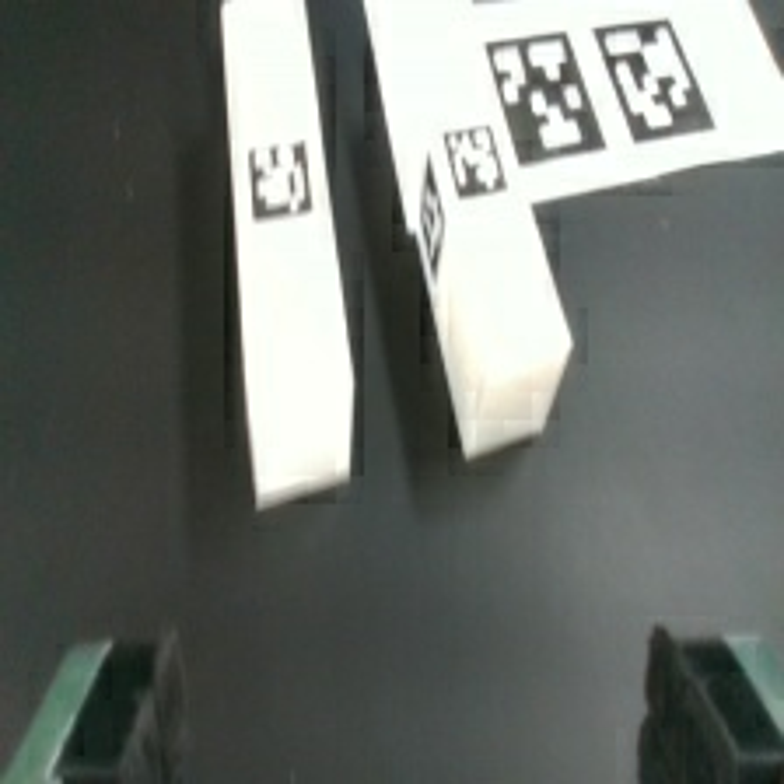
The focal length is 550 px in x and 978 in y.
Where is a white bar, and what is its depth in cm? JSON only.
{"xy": [295, 341], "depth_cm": 16.5}
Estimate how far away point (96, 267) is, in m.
0.203
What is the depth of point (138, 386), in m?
0.189
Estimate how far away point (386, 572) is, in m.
0.177
